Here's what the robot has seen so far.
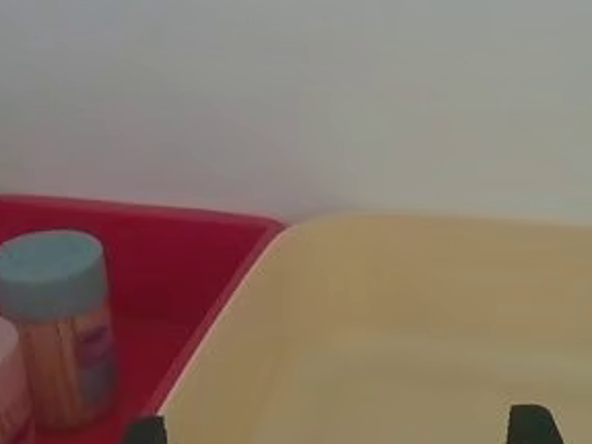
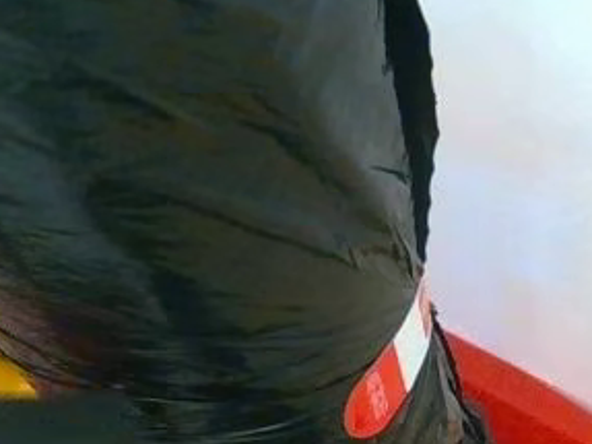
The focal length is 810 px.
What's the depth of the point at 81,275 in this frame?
7.5cm
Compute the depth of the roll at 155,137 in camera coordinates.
6.8cm
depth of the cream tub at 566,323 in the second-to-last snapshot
40.1cm
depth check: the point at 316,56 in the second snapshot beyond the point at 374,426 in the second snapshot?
nope
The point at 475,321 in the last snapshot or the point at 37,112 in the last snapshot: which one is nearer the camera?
the point at 37,112 in the last snapshot
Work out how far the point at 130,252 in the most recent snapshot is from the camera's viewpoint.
7.4cm
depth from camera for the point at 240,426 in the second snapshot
9.0cm
